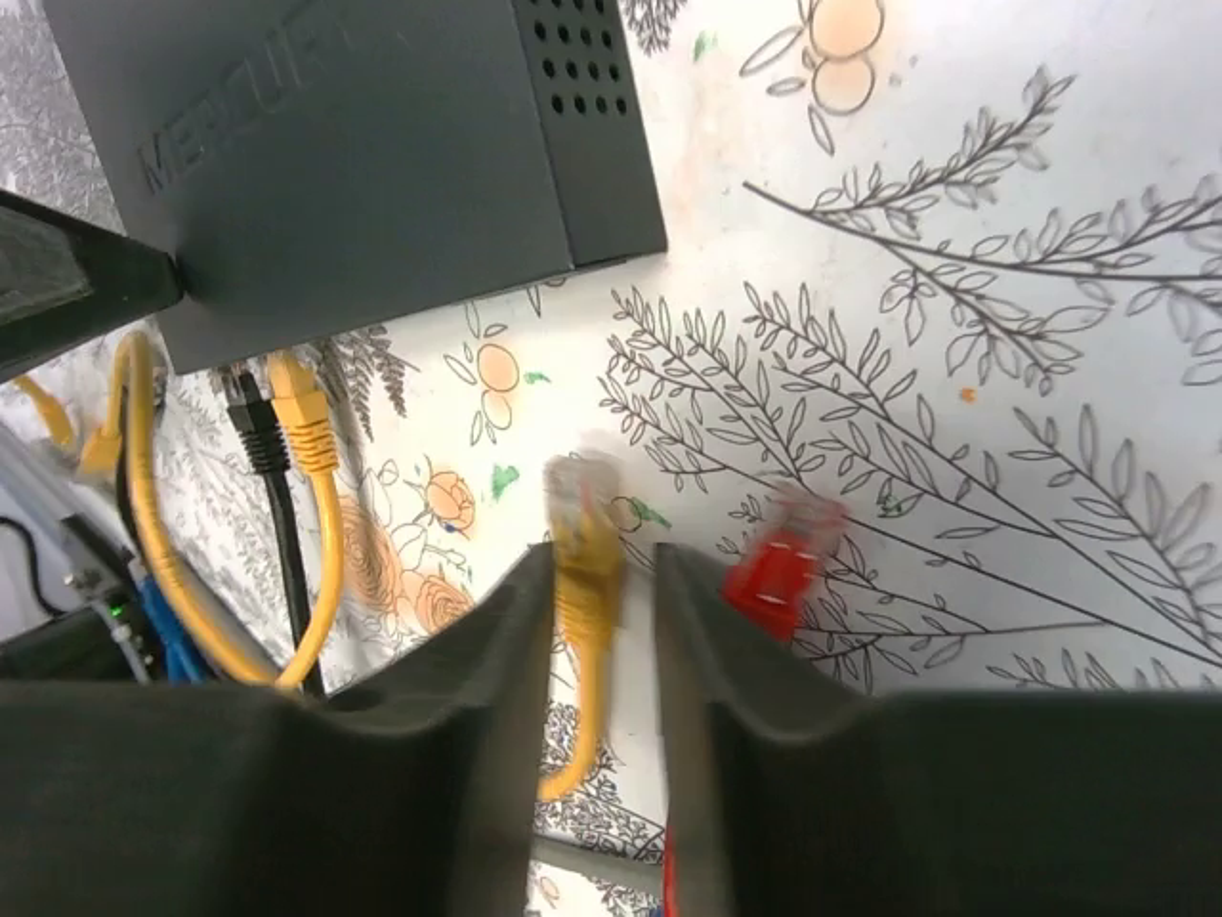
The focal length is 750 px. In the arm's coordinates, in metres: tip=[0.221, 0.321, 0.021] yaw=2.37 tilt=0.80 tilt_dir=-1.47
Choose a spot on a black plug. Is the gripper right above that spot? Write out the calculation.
Black plug: at (245, 405)
Going straight down, the gripper lands at: (633, 545)
Error right in the image ~ -0.124 m
Error up in the image ~ 0.010 m
Image right, in the arm's axes = (cos(yaw), sin(yaw)) = (cos(2.37), sin(2.37)) = (-0.717, 0.697)
Image up, in the arm's axes = (-sin(yaw), cos(yaw)) = (-0.697, -0.717)
Move = error right * image right + error up * image up = -0.124 * (-0.717, 0.697) + 0.010 * (-0.697, -0.717) = (0.082, -0.094) m
Target = tip + move = (0.221, 0.321) + (0.082, -0.094) = (0.303, 0.227) m
Length of the move = sqrt(0.082**2 + (-0.094)**2) = 0.125 m
Lined up (within 0.02 m)? 0.125 >= 0.02, so no
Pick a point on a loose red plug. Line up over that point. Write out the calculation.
Loose red plug: at (783, 570)
Going straight down, the gripper lands at: (633, 545)
Error right in the image ~ 0.037 m
Error up in the image ~ 0.011 m (as if seen from straight overhead; perspective puts the point's pixel below the landing spot)
Image right, in the arm's axes = (cos(yaw), sin(yaw)) = (cos(2.37), sin(2.37)) = (-0.717, 0.697)
Image up, in the arm's axes = (-sin(yaw), cos(yaw)) = (-0.697, -0.717)
Move = error right * image right + error up * image up = 0.037 * (-0.717, 0.697) + 0.011 * (-0.697, -0.717) = (-0.034, 0.018) m
Target = tip + move = (0.221, 0.321) + (-0.034, 0.018) = (0.187, 0.339) m
Length of the move = sqrt((-0.034)**2 + 0.018**2) = 0.038 m
Lined up already (within 0.02 m)? 0.038 >= 0.02, so no
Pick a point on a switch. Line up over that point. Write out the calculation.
Switch: at (346, 155)
Going straight down, the gripper lands at: (633, 545)
Error right in the image ~ -0.046 m
Error up in the image ~ 0.076 m
Image right, in the arm's axes = (cos(yaw), sin(yaw)) = (cos(2.37), sin(2.37)) = (-0.717, 0.697)
Image up, in the arm's axes = (-sin(yaw), cos(yaw)) = (-0.697, -0.717)
Move = error right * image right + error up * image up = -0.046 * (-0.717, 0.697) + 0.076 * (-0.697, -0.717) = (-0.020, -0.087) m
Target = tip + move = (0.221, 0.321) + (-0.020, -0.087) = (0.201, 0.234) m
Length of the move = sqrt((-0.020)**2 + (-0.087)**2) = 0.089 m
Lined up already (within 0.02 m)? 0.089 >= 0.02, so no
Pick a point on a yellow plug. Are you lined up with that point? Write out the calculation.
Yellow plug: at (583, 541)
Going straight down, the gripper lands at: (633, 545)
Error right in the image ~ -0.012 m
Error up in the image ~ -0.002 m
Image right, in the arm's axes = (cos(yaw), sin(yaw)) = (cos(2.37), sin(2.37)) = (-0.717, 0.697)
Image up, in the arm's axes = (-sin(yaw), cos(yaw)) = (-0.697, -0.717)
Move = error right * image right + error up * image up = -0.012 * (-0.717, 0.697) + (-0.002) * (-0.697, -0.717) = (0.010, -0.007) m
Target = tip + move = (0.221, 0.321) + (0.010, -0.007) = (0.231, 0.314) m
Length of the move = sqrt(0.010**2 + (-0.007)**2) = 0.012 m
Lined up (within 0.02 m)? 0.012 < 0.02, so yes
